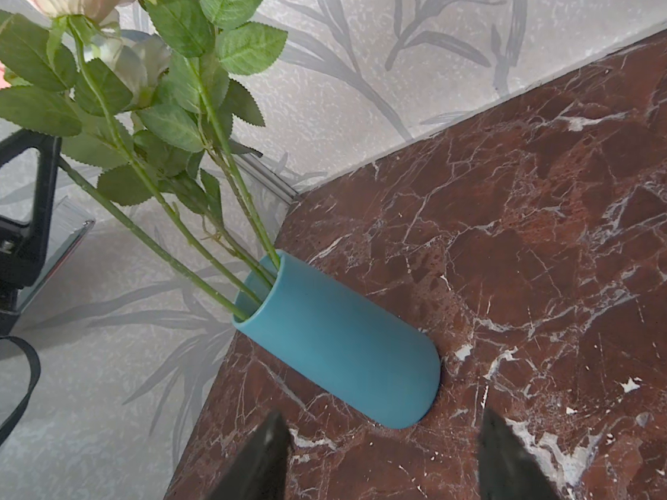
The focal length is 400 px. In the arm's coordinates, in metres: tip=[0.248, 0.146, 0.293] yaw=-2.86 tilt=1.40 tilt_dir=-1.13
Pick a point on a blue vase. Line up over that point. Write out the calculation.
Blue vase: at (321, 327)
Where the gripper would land: below the image
Offset right in the image ≈ -0.166 m
Offset up in the image ≈ 0.158 m
Image right, in the arm's axes = (cos(yaw), sin(yaw)) = (cos(-2.86), sin(-2.86)) = (-0.961, -0.278)
Image up, in the arm's axes = (-sin(yaw), cos(yaw)) = (0.278, -0.961)
Move = offset right × image right + offset up × image up = -0.166 × (-0.961, -0.278) + 0.158 × (0.278, -0.961) = (0.203, -0.106) m
Target = tip + move = (0.248, 0.146) + (0.203, -0.106) = (0.451, 0.040) m
Distance to move = √(0.203² + (-0.106)²) = 0.229 m
Lined up before the move (within 0.02 m)? 0.229 ≥ 0.02, so no
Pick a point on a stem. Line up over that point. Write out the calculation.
Stem: at (124, 146)
Where the gripper would land: below the image
Offset right in the image ≈ -0.165 m
Offset up in the image ≈ 0.199 m
Image right, in the arm's axes = (cos(yaw), sin(yaw)) = (cos(-2.86), sin(-2.86)) = (-0.961, -0.278)
Image up, in the arm's axes = (-sin(yaw), cos(yaw)) = (0.278, -0.961)
Move = offset right × image right + offset up × image up = -0.165 × (-0.961, -0.278) + 0.199 × (0.278, -0.961) = (0.214, -0.145) m
Target = tip + move = (0.248, 0.146) + (0.214, -0.145) = (0.462, 0.001) m
Distance to move = √(0.214² + (-0.145)²) = 0.258 m
Lined up before the move (within 0.02 m)? 0.258 ≥ 0.02, so no
